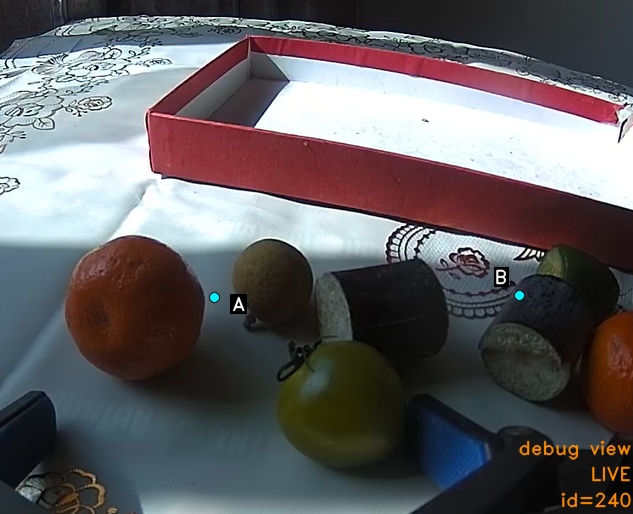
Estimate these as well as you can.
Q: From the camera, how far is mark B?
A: About 6.8 inches from the camera.
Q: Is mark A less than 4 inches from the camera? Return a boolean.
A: False
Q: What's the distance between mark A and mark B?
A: Somewhere around 4.4 inches.
